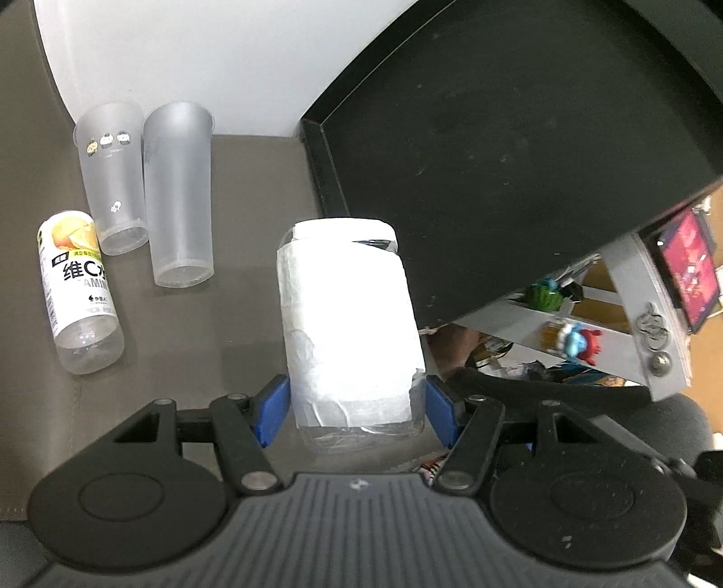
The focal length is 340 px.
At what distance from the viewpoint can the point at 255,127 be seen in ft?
1.375

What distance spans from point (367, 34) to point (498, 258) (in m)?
0.318

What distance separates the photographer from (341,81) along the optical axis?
386 mm

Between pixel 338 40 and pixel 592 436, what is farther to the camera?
pixel 338 40

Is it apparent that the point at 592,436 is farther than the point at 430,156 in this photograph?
No

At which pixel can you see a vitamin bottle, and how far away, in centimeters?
(79, 290), 18.7 centimeters

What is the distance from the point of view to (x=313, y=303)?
0.438ft

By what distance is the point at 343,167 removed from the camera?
0.417m

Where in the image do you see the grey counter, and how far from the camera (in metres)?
(253, 190), 0.368 metres

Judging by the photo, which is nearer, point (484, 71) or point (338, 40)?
point (484, 71)

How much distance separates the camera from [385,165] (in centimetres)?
36.5

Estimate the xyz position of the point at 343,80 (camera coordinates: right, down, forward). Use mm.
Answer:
(-20, -300, 385)

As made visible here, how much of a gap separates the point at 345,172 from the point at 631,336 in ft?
1.232

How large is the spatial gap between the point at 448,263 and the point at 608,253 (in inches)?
6.05

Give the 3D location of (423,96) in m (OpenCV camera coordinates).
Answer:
(0.074, -0.232, 0.325)

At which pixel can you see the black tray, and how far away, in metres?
(497,136), 0.267 metres

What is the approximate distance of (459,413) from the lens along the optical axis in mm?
103

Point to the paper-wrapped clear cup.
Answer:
(350, 326)

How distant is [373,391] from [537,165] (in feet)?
0.789

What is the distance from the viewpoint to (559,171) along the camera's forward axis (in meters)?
0.227

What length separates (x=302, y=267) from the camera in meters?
0.137
